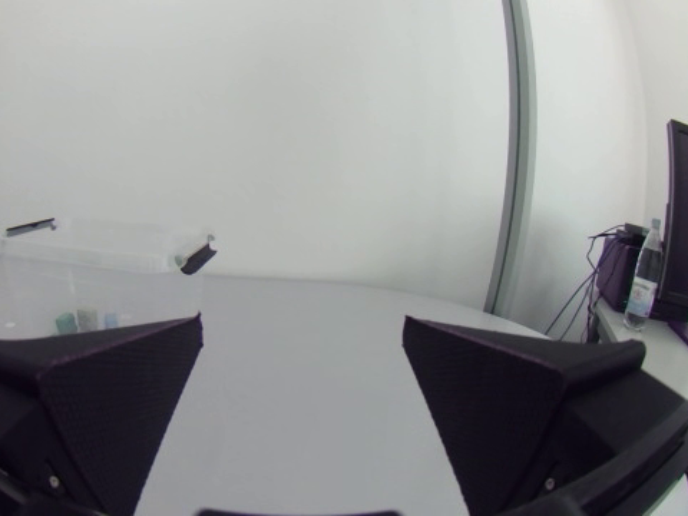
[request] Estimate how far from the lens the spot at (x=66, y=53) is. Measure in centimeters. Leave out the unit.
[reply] 50.9
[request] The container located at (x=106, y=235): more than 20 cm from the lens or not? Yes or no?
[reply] Yes.
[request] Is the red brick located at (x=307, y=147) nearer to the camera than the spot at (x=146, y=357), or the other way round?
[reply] Not in the image.
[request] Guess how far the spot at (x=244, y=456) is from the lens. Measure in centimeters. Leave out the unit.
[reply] 25.7
